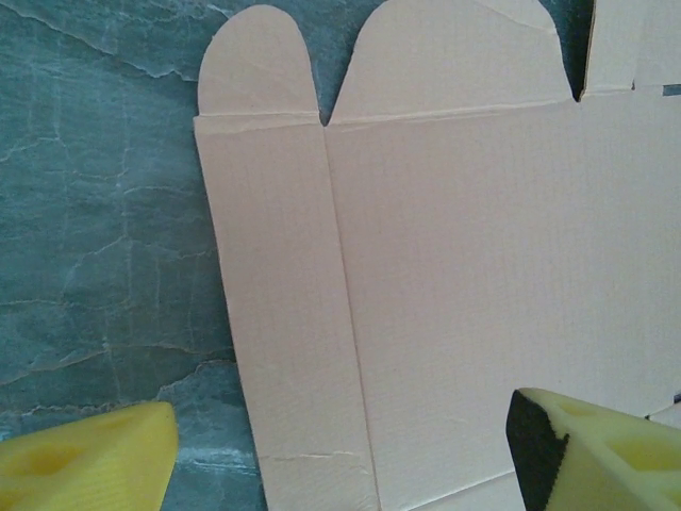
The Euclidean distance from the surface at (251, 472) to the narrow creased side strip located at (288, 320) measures 5.0 centimeters.
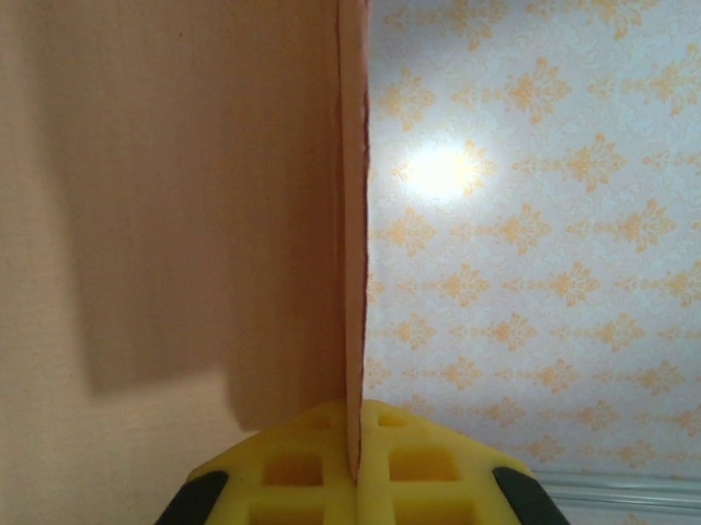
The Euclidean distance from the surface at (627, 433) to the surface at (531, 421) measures 13.1 centimeters.
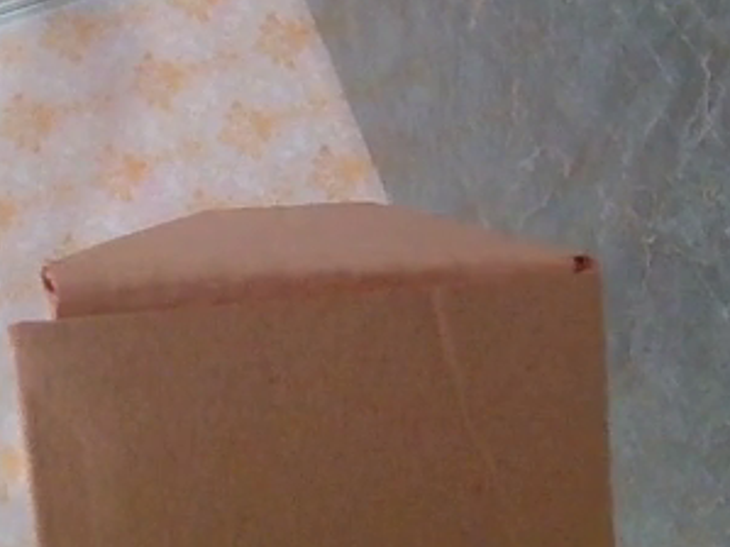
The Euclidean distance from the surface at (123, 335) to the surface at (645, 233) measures 36.5 centimeters.
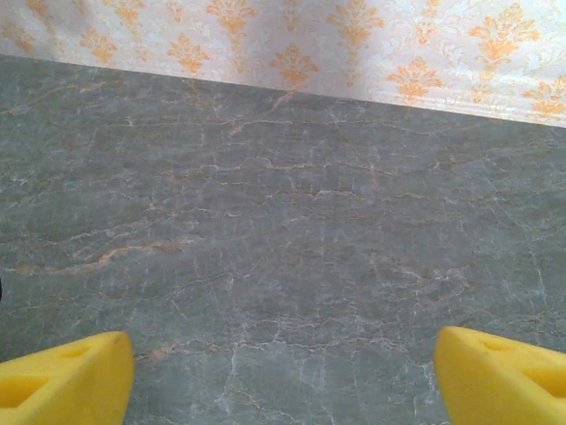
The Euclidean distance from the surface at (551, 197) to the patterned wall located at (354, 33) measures 25.9 centimeters.
